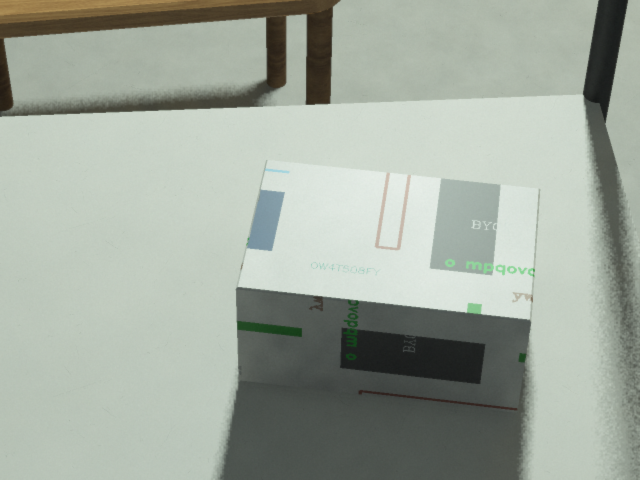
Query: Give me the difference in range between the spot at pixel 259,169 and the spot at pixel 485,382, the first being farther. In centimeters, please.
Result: roughly 11.4 centimeters
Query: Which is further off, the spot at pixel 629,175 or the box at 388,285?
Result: the spot at pixel 629,175
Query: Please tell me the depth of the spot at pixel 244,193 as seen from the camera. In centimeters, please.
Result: roughly 80.4 centimeters
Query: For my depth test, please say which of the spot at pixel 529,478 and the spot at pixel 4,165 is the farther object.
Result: the spot at pixel 4,165
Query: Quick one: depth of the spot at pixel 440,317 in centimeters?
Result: roughly 67.6 centimeters
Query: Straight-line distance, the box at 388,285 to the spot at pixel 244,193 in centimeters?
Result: roughly 14.3 centimeters
